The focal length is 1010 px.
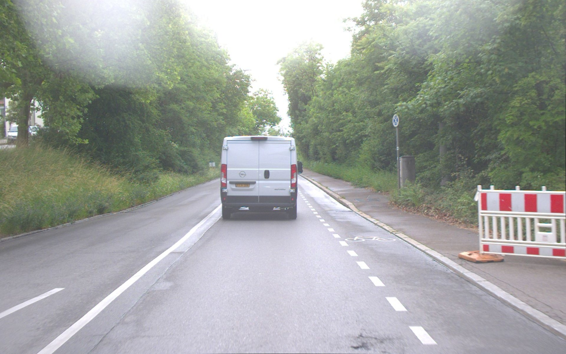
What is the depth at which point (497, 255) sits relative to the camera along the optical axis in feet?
47.0

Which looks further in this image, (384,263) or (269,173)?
(269,173)

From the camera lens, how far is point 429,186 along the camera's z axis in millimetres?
33541

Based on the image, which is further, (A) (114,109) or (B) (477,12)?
(A) (114,109)

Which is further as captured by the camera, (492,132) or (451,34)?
(492,132)

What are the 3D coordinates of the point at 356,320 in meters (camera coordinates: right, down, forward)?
(0.72, 1.40, 9.66)

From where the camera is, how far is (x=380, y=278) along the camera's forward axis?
1311 centimetres

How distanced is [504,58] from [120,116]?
2797 centimetres

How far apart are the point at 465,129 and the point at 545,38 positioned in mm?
7317

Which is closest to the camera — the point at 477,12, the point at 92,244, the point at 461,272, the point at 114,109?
the point at 461,272

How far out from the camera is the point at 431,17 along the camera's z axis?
29815 millimetres

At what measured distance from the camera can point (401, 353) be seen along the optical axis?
26.6ft

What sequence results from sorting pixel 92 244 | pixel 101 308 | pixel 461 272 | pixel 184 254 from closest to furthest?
1. pixel 101 308
2. pixel 461 272
3. pixel 184 254
4. pixel 92 244

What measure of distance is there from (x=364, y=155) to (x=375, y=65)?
21.3m

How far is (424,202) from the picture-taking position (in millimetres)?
28858

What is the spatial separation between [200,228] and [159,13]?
15.6 meters

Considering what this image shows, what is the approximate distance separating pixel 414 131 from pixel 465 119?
31.5ft

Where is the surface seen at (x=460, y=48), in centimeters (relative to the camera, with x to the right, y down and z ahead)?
(451, -313, 2543)

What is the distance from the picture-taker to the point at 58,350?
8.19 metres

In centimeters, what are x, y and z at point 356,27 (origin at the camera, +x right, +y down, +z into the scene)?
(310, -591, 4129)

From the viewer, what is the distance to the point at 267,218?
2641 cm

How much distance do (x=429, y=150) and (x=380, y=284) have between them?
2245 cm

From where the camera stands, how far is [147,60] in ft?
136
